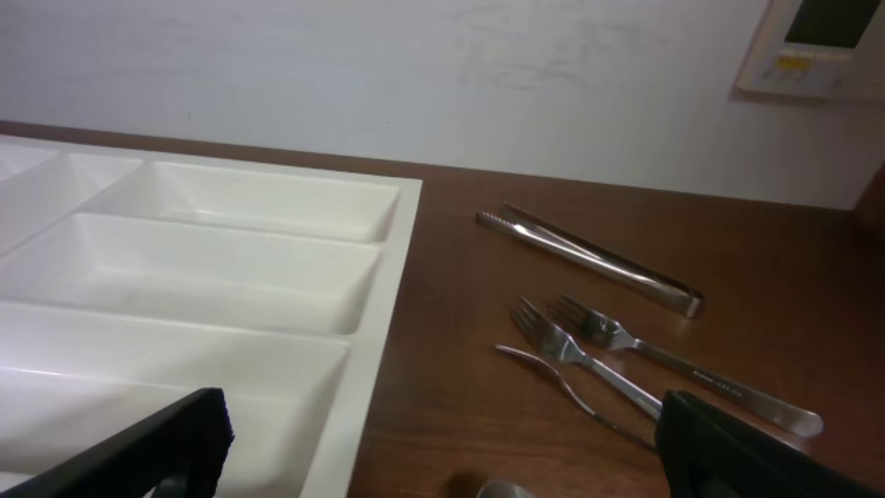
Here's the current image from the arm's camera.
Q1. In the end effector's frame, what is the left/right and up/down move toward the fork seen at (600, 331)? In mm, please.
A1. 123 millimetres right, then 130 millimetres down.

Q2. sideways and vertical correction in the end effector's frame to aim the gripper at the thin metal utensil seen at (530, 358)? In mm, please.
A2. 65 millimetres right, then 137 millimetres down.

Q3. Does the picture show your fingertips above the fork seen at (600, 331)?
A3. No.

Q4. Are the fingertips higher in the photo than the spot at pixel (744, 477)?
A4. Yes.

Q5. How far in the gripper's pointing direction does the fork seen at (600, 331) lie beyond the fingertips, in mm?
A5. Roughly 214 millimetres.

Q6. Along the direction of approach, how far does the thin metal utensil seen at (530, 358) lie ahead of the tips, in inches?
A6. Roughly 7.5 inches.

